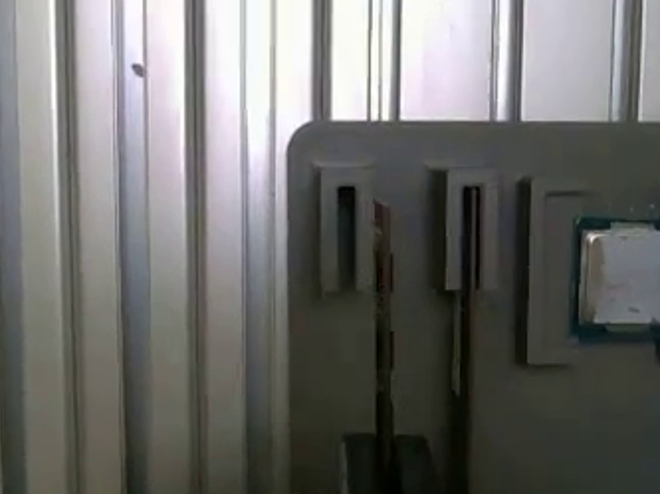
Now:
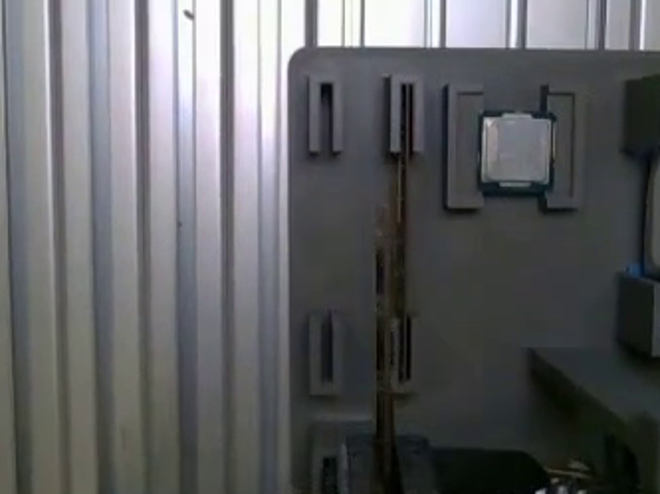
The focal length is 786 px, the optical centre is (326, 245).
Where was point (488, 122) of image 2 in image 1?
[590, 236]
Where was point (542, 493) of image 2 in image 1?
out of view
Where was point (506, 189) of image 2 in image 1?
[614, 334]
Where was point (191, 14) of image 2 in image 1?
[141, 67]
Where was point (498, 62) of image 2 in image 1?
[603, 143]
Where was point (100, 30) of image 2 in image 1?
[3, 95]
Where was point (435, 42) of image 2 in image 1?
[505, 110]
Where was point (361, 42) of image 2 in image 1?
[396, 111]
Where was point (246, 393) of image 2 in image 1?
out of view
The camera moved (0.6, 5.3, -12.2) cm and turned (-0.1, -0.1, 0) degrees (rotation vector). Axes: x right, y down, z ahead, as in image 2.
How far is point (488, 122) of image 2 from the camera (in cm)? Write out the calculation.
Match in image 1: (590, 236)
Lens distortion: small
Corrected for the turn = (590, 236) rotated by (0.1, 0.1, 0) degrees = (592, 235)
Disparity in y = 235 − 122 = 113 px
Pixels from centre = 235 − 245 = -10 px
Depth = (focal length × move down − pixels from centre × move ahead) ÷ disparity = (786 × 5.3 − (-10) × (-12.2)) ÷ 113 = (4165.8 − 122) ÷ 113 = 4043.8 ÷ 113 = 35.8 cm
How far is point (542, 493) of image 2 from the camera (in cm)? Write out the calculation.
Match in image 1: out of view, so can't triangulate
Depth ≈ 31.6 cm
